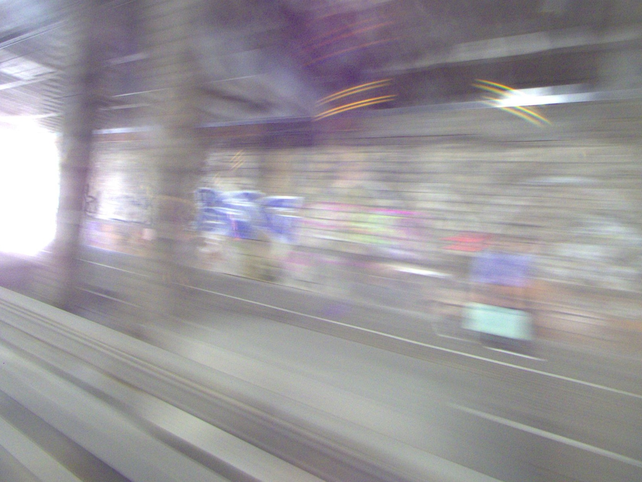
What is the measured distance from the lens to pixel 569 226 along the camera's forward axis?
23.2 feet

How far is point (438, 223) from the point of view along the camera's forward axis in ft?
27.4

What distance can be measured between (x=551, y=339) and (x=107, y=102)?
7.65 meters

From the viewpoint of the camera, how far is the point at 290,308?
24.5 feet

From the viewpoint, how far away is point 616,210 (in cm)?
674

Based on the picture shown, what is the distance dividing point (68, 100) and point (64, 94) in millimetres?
90

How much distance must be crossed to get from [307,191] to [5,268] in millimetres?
6650

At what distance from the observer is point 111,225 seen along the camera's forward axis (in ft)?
47.7

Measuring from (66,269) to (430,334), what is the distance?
523 centimetres

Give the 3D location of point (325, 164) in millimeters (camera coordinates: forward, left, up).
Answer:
(9965, -108, 1852)

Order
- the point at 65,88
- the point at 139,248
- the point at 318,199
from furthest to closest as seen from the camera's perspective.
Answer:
the point at 318,199 > the point at 65,88 > the point at 139,248

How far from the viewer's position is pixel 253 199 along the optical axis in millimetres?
11107

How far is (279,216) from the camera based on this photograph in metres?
10.6

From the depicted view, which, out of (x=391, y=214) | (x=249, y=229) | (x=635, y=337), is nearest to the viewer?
(x=635, y=337)

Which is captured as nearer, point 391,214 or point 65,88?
point 65,88

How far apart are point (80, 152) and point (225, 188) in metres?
7.46

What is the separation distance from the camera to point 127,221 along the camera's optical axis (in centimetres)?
1431

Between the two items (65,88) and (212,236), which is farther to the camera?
(212,236)

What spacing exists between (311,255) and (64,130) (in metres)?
6.34

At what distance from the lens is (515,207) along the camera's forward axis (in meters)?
7.57

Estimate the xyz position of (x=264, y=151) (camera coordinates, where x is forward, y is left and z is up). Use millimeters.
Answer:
(11057, 1571, 2375)

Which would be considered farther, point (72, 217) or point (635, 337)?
point (72, 217)

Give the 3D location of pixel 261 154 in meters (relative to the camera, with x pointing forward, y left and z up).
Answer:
(11.11, 1.66, 2.30)
